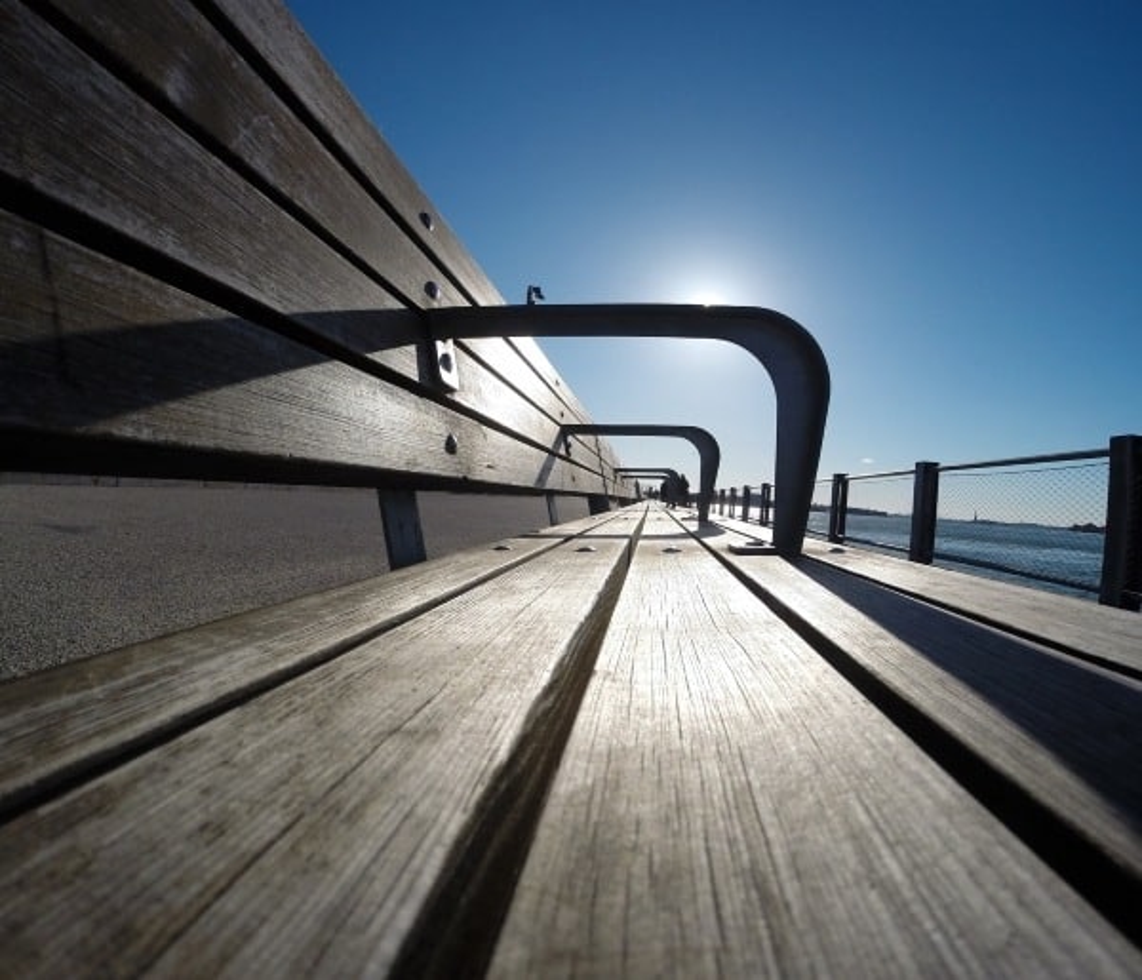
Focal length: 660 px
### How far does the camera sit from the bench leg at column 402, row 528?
107.5 centimetres.

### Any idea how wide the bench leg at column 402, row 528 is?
5.7 centimetres.

